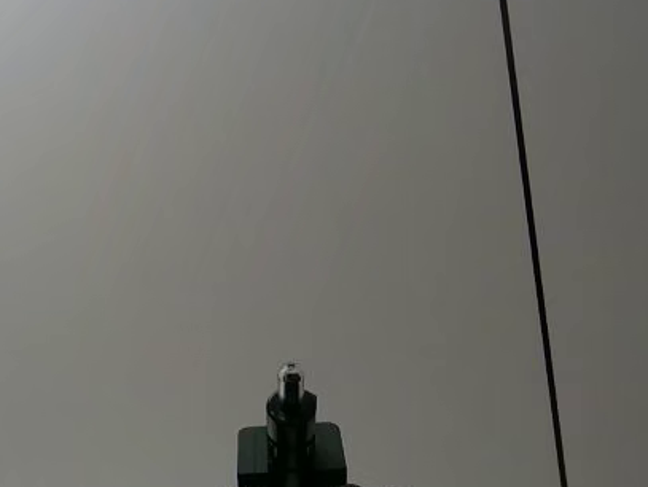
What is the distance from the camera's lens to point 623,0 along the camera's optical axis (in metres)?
0.481

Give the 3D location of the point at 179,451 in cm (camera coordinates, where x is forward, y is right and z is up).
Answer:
(62.4, -14.8, -21.2)

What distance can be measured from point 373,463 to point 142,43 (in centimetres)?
43.5

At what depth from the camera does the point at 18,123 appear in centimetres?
58.2

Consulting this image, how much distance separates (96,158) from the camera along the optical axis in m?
0.577

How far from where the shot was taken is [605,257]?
0.504 metres

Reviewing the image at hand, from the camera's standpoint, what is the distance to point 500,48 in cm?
50.6

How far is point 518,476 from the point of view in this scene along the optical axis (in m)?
0.545

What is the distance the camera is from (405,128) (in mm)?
528

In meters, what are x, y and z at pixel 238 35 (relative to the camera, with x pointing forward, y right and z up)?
(0.534, -0.074, 0.177)

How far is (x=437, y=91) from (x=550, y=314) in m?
0.203

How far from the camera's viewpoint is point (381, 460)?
1.888 ft

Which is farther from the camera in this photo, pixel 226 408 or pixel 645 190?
pixel 226 408

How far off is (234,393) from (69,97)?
0.321 meters

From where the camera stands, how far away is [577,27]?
19.35 inches

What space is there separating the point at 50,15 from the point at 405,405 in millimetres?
478

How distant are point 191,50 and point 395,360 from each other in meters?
0.326

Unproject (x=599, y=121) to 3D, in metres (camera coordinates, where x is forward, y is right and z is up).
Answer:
(0.495, 0.210, 0.093)

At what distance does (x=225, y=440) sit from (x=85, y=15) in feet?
1.383
